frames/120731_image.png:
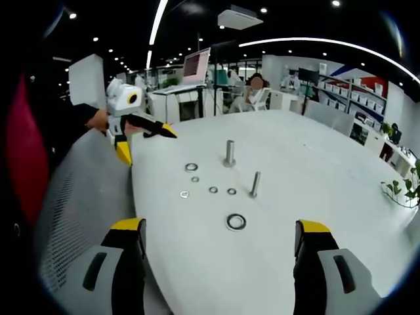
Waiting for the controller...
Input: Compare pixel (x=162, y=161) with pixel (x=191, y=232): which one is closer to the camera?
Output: pixel (x=191, y=232)
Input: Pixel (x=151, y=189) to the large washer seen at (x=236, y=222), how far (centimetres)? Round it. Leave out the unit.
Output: 19
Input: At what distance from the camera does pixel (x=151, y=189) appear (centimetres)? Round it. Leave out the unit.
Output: 28
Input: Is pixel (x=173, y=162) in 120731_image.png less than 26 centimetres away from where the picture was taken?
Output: No.
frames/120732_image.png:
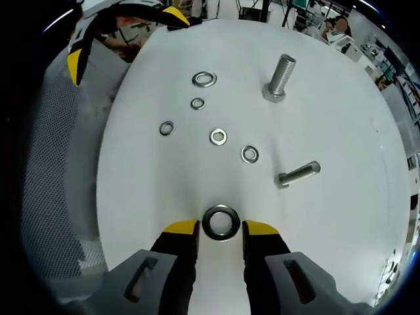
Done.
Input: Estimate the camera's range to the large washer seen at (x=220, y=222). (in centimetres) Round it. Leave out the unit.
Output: 12
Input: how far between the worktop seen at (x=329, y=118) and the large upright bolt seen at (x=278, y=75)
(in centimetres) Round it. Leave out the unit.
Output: 12
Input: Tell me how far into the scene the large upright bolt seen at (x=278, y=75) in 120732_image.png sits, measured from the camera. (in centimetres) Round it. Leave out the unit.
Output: 13
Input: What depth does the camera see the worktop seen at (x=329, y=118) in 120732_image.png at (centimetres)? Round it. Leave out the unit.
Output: 16
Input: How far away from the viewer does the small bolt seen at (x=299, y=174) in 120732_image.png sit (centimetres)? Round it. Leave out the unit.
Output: 9
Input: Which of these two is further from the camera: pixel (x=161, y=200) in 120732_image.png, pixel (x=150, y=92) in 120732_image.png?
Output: pixel (x=150, y=92) in 120732_image.png
